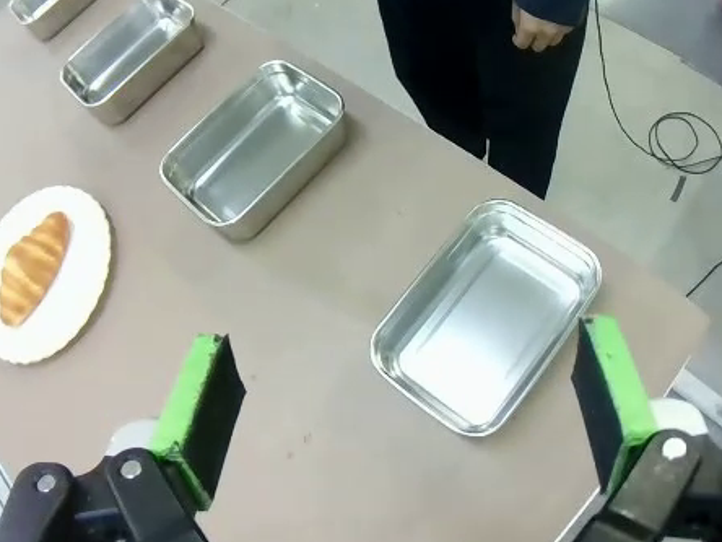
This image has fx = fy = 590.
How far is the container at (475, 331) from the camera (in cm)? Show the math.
Physical size ≈ 18.5 cm
Opposite edges: (418, 405), (553, 228)
Size in the image = √((553 − 418)² + (405 − 228)²) = 223 px
Depth = focal length × physical size / size in the image = 590 × 18.5 / 223 = 48.9 cm
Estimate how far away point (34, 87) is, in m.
0.761
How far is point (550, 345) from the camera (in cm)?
47.1
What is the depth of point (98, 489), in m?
0.087
